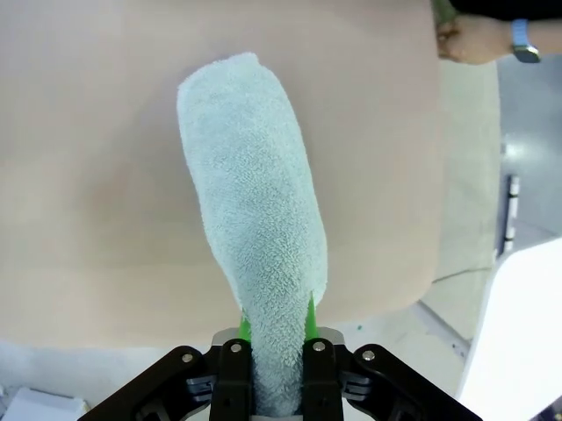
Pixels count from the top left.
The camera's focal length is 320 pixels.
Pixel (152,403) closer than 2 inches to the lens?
no
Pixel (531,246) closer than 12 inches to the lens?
no
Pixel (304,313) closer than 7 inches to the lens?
yes
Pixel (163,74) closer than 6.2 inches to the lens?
no
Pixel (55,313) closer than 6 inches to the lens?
no
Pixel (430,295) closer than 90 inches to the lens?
yes
